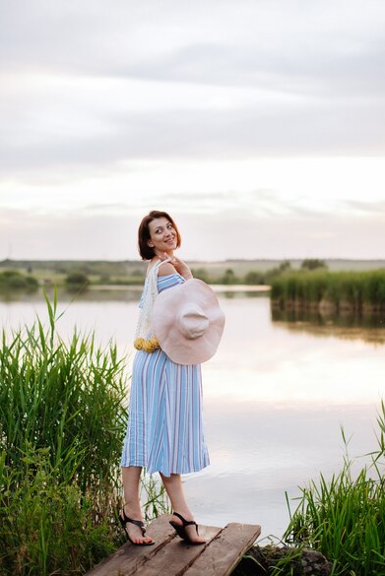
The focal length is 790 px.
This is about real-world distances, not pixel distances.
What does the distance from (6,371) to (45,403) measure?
0.36m

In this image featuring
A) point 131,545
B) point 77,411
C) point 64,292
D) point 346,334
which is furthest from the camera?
point 64,292

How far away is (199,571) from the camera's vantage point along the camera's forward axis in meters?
3.00

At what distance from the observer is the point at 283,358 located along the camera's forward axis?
1458 cm

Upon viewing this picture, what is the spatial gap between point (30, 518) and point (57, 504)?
171 mm

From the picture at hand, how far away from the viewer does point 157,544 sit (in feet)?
10.7

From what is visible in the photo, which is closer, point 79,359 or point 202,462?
point 202,462

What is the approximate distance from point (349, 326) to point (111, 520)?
634 inches

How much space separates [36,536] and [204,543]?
703 millimetres

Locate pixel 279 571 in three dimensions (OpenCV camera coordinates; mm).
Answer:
(368, 1206, 3337)

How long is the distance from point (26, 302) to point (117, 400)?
37.1 metres

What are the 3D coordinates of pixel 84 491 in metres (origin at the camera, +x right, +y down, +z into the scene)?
(-0.55, 1.03, 3.96)

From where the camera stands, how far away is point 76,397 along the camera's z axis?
13.2 feet

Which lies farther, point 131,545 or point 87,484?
point 87,484

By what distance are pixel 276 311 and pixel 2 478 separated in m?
21.9

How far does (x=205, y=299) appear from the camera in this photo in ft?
11.2

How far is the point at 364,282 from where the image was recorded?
21663mm

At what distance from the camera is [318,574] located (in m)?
3.35

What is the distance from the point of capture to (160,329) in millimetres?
3290

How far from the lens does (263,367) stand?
1345 centimetres

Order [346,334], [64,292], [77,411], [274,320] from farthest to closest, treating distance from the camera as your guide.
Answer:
1. [64,292]
2. [274,320]
3. [346,334]
4. [77,411]

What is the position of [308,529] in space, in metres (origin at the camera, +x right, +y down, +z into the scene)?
(0.56, 1.16, 3.78)

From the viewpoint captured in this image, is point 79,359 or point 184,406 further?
point 79,359
